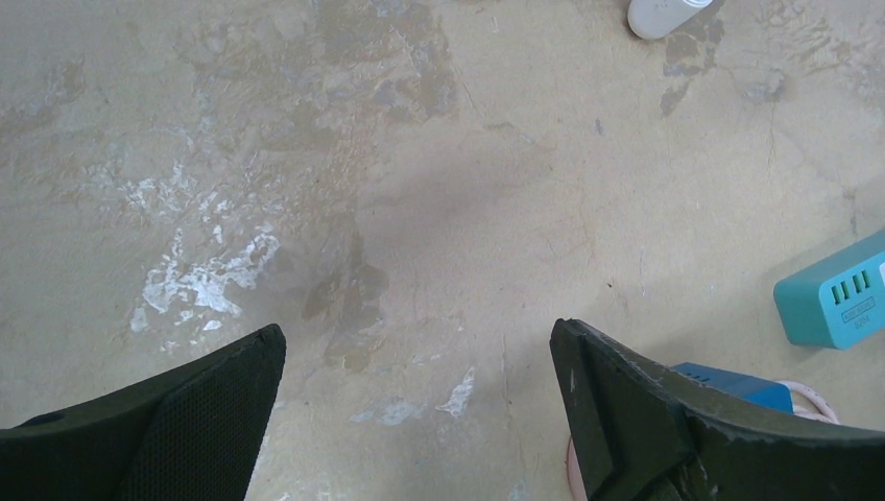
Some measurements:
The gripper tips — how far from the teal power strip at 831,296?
30.2 cm
